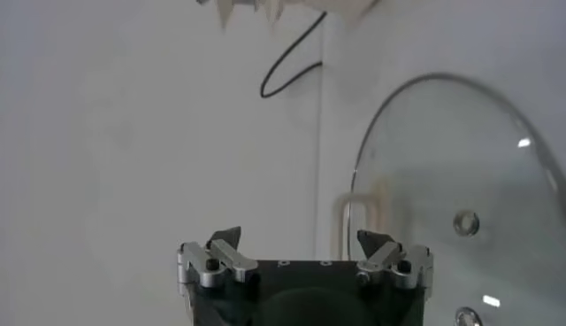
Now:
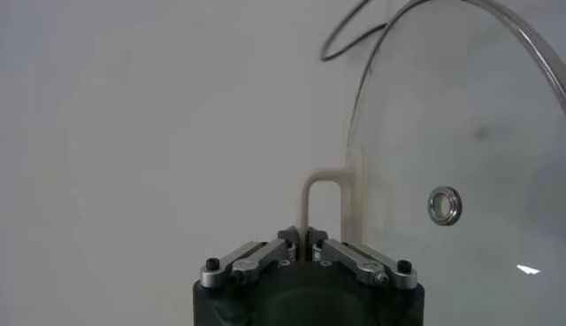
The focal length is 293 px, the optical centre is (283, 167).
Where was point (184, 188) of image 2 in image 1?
[119, 221]
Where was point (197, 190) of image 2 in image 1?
[132, 222]
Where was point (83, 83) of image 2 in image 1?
[12, 131]
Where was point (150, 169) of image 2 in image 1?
[84, 207]
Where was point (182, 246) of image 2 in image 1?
[120, 278]
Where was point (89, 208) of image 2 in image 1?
[21, 252]
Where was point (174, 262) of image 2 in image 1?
[113, 295]
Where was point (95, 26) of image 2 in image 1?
[23, 77]
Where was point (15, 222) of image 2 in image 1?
out of view
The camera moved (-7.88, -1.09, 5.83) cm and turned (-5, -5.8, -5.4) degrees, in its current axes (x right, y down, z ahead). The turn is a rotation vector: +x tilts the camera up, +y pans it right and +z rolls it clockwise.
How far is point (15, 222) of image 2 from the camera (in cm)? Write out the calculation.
In image 1: out of view, so can't triangulate
Depth ≈ 50.2 cm
